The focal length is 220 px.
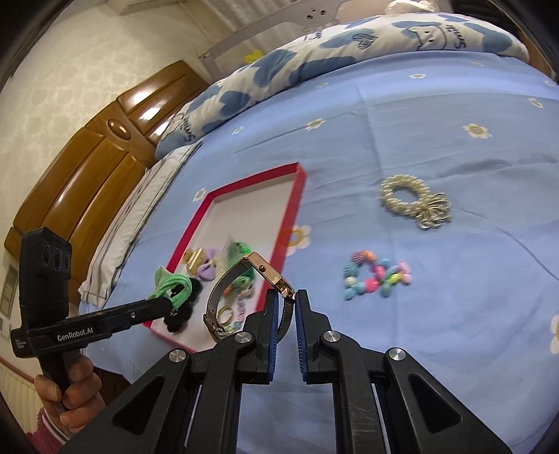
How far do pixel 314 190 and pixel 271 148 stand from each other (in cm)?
20.9

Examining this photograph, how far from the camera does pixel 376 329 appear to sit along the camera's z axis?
0.499ft

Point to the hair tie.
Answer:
[174, 285]

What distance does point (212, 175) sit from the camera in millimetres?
524

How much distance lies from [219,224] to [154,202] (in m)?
0.46

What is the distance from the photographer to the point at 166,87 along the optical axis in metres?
1.05

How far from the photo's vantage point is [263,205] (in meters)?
0.33

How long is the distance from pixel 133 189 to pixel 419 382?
123.3 centimetres

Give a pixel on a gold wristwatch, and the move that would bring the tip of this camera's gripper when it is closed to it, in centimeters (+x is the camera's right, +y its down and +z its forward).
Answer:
(265,271), offset (-1.3, -1.8, 0.0)

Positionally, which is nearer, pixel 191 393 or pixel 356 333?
pixel 191 393

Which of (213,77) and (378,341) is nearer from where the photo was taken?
(378,341)

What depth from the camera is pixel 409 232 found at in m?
0.19

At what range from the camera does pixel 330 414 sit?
12.2cm

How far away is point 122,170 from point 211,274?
102.3 cm

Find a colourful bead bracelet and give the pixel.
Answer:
[374, 276]

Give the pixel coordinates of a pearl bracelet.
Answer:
[409, 199]

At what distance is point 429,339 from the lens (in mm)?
124

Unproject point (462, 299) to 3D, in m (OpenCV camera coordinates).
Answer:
(0.145, 0.048, 0.125)

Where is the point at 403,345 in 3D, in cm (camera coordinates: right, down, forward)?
(9.1, 8.1, 13.3)

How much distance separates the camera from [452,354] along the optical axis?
106 millimetres

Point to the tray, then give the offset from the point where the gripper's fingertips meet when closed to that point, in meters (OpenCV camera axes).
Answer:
(292, 213), offset (0.010, -0.070, 0.143)

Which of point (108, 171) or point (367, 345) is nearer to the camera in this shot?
point (367, 345)
